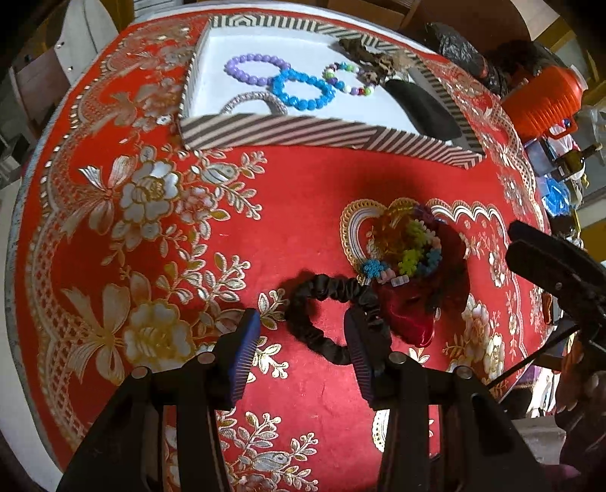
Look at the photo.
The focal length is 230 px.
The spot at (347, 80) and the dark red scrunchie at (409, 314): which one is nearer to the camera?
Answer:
the dark red scrunchie at (409, 314)
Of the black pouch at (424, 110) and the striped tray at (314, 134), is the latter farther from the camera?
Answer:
No
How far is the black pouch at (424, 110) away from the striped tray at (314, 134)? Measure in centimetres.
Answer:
The distance is about 16.8 cm.
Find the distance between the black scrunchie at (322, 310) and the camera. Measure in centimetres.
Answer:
I'd say 14.8 cm.
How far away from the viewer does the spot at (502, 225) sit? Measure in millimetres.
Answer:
I'd estimate 245 mm.
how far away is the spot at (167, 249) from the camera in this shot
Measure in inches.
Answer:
The camera is 5.2 in from the spot at (167, 249).
